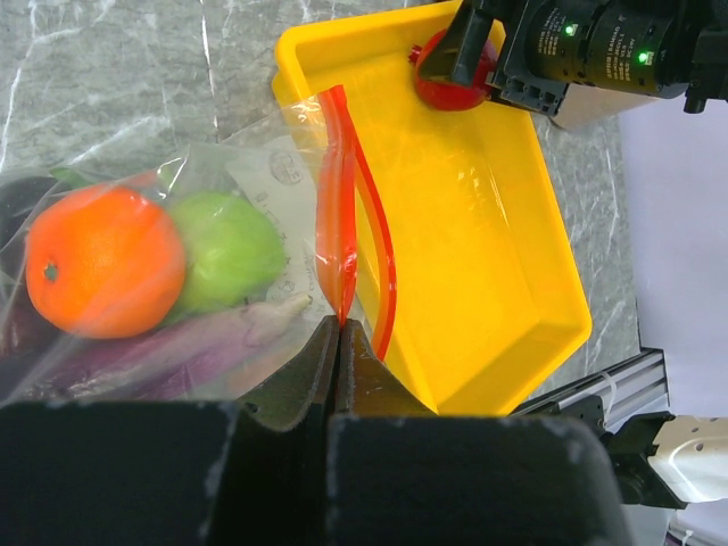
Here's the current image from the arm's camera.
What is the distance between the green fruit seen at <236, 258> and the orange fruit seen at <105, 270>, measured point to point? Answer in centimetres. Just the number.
6.5
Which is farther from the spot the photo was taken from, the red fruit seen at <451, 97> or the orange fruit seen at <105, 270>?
red fruit
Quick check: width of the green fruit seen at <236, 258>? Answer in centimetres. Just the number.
5.4
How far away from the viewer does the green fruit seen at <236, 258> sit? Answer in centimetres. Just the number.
25.1
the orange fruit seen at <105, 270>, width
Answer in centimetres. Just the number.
7.7
